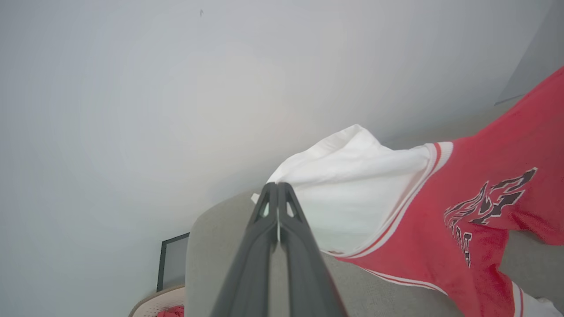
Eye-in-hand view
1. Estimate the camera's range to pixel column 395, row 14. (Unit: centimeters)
About 37.5 cm.
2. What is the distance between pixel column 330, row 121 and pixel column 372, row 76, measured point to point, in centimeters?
About 14.3 cm.
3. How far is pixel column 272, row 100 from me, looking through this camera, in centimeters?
About 48.7 cm.
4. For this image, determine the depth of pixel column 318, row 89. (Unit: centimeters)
About 47.9 cm.
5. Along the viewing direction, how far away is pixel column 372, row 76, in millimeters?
About 472 mm.
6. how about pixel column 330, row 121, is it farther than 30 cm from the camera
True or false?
True.
